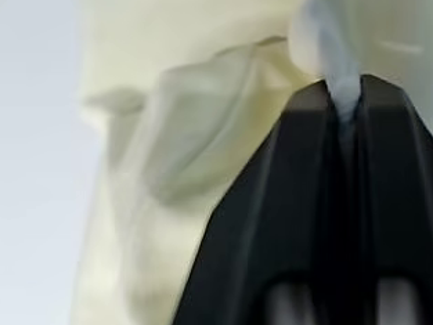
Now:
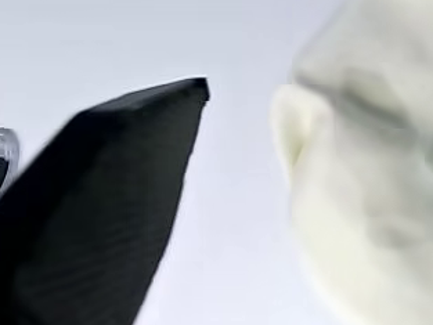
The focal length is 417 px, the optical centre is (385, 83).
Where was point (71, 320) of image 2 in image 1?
on the gripper
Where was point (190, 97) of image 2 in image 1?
on the gripper
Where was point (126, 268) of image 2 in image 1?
on the gripper
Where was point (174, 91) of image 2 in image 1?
on the gripper
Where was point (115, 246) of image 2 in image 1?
on the gripper
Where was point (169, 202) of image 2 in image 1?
on the gripper
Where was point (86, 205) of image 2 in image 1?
on the gripper
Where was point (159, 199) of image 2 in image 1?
on the gripper
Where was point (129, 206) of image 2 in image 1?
on the gripper
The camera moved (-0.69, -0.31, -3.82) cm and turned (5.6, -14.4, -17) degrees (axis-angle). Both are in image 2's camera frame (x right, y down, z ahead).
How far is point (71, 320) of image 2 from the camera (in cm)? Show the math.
Same point in image 1: it moves with the camera, so can't triangulate
Depth ≈ 5.5 cm
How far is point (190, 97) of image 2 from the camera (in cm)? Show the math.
Same point in image 1: it moves with the camera, so can't triangulate
Depth ≈ 9.3 cm
